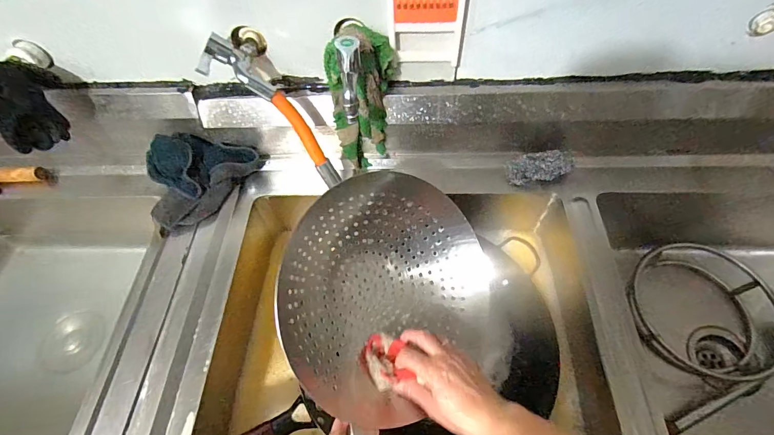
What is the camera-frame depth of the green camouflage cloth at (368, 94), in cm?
57.1
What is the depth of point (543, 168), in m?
0.576
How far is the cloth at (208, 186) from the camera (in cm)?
62.5
